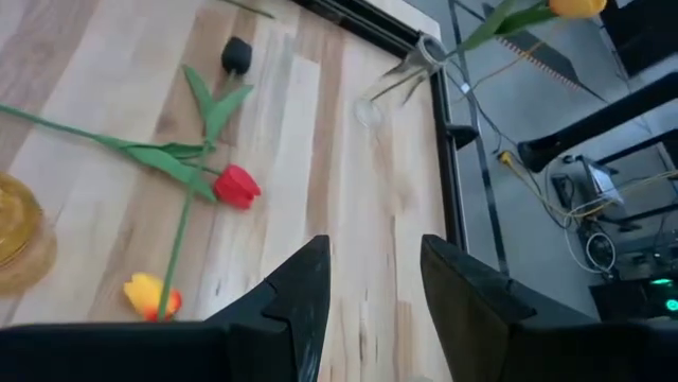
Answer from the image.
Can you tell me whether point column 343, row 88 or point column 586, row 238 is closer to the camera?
point column 343, row 88
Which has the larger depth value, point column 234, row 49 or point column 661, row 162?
point column 661, row 162
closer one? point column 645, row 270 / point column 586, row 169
point column 645, row 270
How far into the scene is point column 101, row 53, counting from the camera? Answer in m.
around 0.35 metres
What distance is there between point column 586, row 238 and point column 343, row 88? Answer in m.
around 2.67 metres
